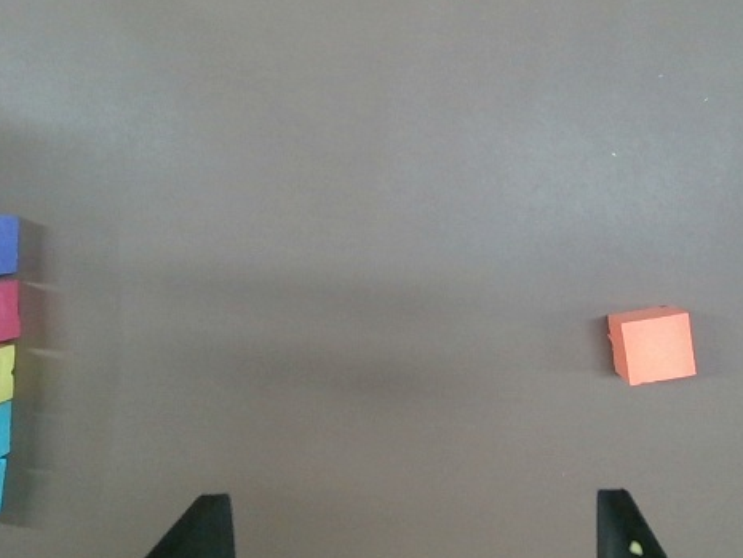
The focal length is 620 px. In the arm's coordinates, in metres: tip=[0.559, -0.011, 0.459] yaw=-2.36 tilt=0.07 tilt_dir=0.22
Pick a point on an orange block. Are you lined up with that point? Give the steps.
Orange block: at (651, 339)
Spot straight below the gripper: (471, 298)
Offset right in the image ≈ 0.166 m
Offset up in the image ≈ -0.032 m
Image right, in the arm's axes = (cos(yaw), sin(yaw)) = (cos(-2.36), sin(-2.36)) = (-0.710, -0.704)
Image up, in the arm's axes = (-sin(yaw), cos(yaw)) = (0.704, -0.710)
Move = offset right × image right + offset up × image up = 0.166 × (-0.710, -0.704) + (-0.032) × (0.704, -0.710) = (-0.140, -0.094) m
Goal = tip + move = (0.559, -0.011) + (-0.140, -0.094) = (0.419, -0.105) m
Distance to move = √((-0.140)² + (-0.094)²) = 0.169 m
Lined up (within 0.02 m)? 0.169 ≥ 0.02, so no
